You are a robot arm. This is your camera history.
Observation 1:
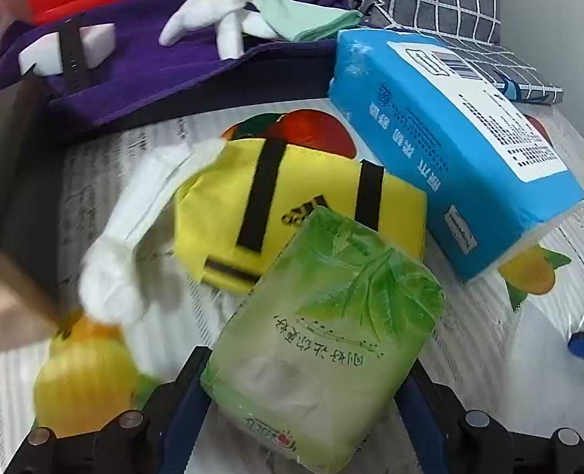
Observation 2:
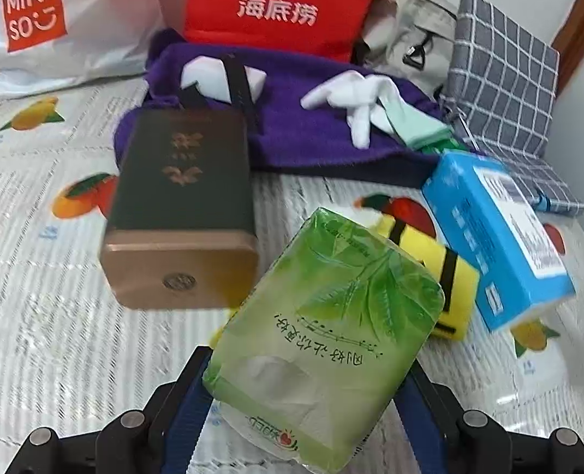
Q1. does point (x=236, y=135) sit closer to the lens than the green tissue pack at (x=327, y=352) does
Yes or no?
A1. no

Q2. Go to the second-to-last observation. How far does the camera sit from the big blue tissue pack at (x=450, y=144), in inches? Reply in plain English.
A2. I'd estimate 5.3 in.

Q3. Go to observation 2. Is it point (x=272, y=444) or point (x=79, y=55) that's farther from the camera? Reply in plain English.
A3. Point (x=79, y=55) is more distant.

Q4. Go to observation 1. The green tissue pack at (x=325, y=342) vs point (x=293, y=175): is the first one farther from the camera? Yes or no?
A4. no

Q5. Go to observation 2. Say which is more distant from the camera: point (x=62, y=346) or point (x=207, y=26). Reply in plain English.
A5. Looks like point (x=207, y=26).

